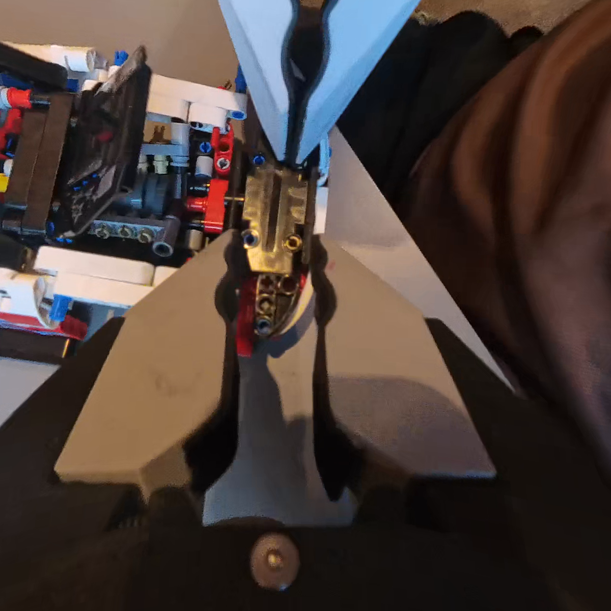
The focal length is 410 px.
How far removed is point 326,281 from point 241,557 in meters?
0.067

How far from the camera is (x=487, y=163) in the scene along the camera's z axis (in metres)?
0.217

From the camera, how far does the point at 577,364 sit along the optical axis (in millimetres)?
173

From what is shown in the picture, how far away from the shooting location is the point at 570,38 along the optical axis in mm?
203

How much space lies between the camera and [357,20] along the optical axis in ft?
0.370

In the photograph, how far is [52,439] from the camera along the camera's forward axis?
6.7 centimetres

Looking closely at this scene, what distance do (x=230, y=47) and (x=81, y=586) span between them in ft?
0.745

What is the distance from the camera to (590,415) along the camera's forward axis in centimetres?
17.4

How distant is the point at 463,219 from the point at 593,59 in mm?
88

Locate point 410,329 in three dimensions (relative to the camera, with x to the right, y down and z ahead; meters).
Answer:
(0.023, 0.005, 0.094)

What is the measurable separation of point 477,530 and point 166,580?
1.63 inches

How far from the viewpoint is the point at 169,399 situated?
7.5 centimetres

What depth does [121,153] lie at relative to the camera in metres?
0.108

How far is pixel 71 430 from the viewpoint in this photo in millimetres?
69

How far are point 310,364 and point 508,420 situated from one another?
0.113m

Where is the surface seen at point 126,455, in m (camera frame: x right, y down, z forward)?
(-0.029, 0.024, 0.066)

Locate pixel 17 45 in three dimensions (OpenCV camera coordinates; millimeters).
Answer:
(-110, -99, 141)
